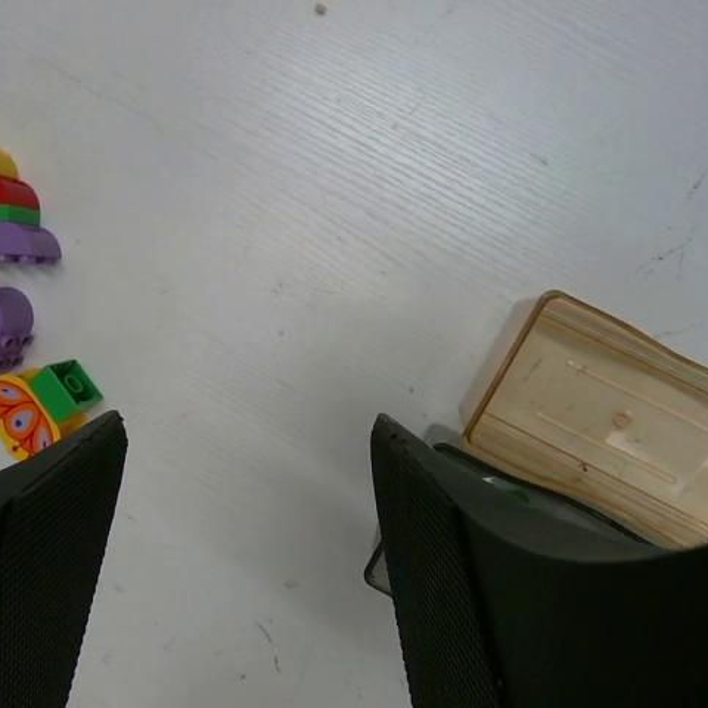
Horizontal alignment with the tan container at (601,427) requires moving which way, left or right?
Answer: Right
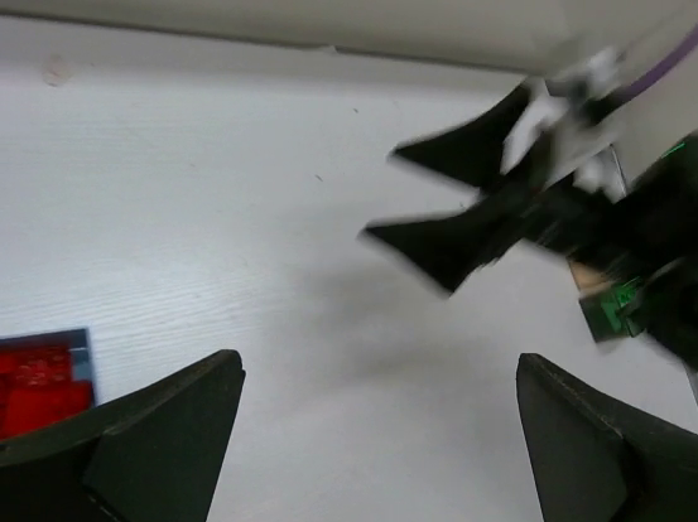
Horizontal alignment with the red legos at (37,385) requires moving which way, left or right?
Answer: Left
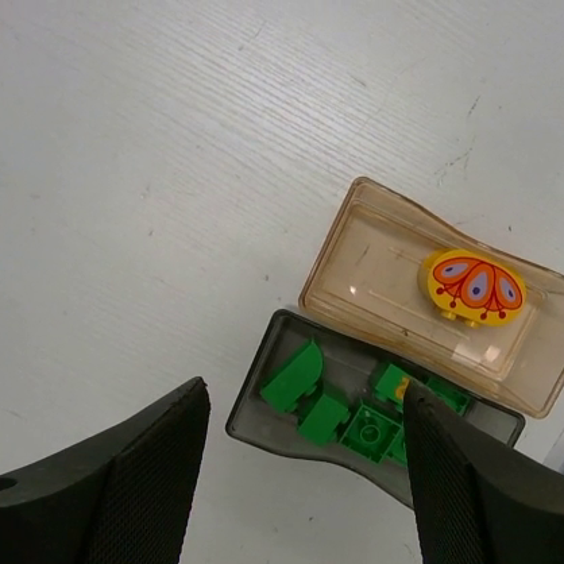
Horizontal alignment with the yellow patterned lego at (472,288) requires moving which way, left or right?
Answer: Right
